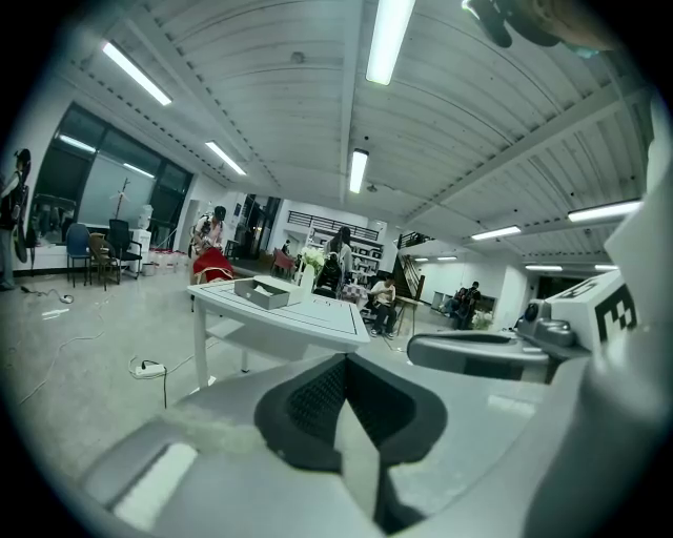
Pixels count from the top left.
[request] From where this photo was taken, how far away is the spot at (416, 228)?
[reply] 408 centimetres
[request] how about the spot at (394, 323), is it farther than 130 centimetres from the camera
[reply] yes
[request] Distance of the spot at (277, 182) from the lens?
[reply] 376 centimetres
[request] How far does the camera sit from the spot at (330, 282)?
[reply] 191 centimetres
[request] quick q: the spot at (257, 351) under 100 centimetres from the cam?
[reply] yes
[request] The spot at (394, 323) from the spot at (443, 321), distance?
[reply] 279 centimetres
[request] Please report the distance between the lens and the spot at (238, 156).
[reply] 259 centimetres
